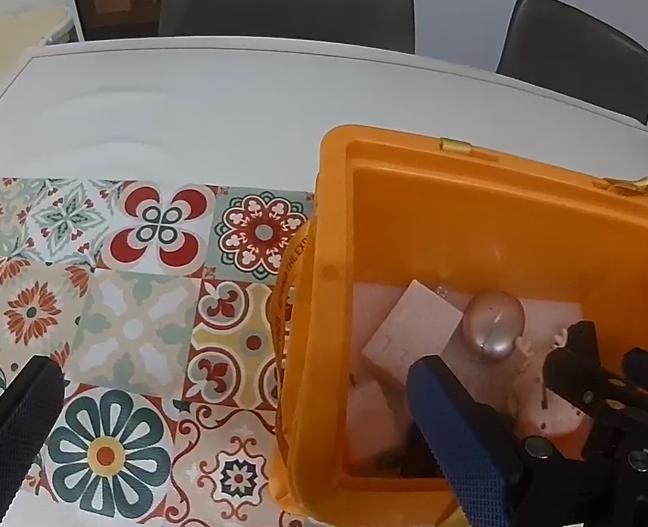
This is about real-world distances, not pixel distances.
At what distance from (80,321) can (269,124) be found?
0.922ft

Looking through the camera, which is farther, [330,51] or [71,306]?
[330,51]

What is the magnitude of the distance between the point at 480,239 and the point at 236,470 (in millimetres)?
225

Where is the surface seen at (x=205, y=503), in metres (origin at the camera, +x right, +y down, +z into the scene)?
(-0.070, 0.159, 0.234)

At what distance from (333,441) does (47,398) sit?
0.09m

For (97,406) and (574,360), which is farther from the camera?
(97,406)

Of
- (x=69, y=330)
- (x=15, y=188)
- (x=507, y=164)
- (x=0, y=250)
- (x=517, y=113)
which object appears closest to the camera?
(x=507, y=164)

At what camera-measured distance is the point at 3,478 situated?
6.0 cm

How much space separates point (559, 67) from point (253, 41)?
0.53 metres

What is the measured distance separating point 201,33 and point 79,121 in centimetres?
24.1

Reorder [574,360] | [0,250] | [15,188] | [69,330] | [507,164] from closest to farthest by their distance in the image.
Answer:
[574,360]
[507,164]
[69,330]
[0,250]
[15,188]

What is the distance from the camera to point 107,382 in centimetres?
26.3

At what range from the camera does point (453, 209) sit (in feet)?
0.83

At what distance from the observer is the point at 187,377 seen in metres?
0.28

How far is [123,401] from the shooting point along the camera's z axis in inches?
10.19

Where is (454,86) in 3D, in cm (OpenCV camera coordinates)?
(19.7, -24.4, 54.1)

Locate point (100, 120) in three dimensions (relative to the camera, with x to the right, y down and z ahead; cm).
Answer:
(-24.9, -16.3, 40.5)

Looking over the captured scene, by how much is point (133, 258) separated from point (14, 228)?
0.14m

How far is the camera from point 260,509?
0.24 m

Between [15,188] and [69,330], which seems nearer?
[69,330]

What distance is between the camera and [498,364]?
0.975ft

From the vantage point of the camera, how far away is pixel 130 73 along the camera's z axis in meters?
0.46

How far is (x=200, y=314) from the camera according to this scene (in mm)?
306
